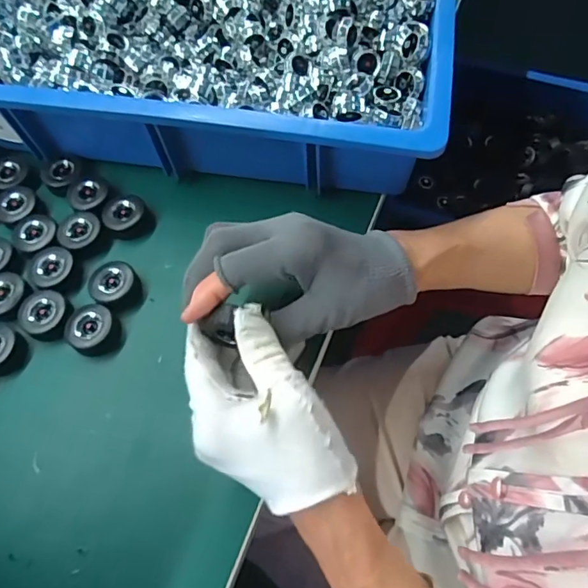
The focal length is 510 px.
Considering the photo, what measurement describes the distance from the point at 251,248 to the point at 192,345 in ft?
0.236

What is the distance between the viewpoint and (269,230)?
326mm

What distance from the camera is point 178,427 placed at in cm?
37.3

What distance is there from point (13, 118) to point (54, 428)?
25.1 cm

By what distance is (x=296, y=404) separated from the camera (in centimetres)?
28.6

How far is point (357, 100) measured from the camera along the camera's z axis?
384mm

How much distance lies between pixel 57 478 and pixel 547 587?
312 millimetres

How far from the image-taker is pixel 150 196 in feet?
1.501

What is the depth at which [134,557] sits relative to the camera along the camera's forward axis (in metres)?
0.343

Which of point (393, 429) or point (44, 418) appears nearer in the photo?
point (44, 418)

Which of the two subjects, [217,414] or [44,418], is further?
[44,418]

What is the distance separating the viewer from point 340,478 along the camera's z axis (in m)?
0.285

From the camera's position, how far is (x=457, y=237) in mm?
381

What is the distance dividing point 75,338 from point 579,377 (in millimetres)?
340

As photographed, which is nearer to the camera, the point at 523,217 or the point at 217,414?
the point at 217,414

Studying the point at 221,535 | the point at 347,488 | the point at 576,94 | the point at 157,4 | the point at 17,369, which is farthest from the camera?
the point at 576,94

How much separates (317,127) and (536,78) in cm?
54.6

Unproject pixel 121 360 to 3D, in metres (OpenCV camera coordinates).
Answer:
(-0.133, 0.051, 0.398)

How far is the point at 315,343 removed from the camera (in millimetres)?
356

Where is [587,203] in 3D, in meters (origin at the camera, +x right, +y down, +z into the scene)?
(0.208, -0.065, 0.357)

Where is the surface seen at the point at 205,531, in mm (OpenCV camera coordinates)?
(-60, 159, 351)

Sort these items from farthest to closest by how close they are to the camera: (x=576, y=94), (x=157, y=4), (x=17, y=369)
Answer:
1. (x=576, y=94)
2. (x=157, y=4)
3. (x=17, y=369)

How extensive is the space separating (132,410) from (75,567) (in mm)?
103
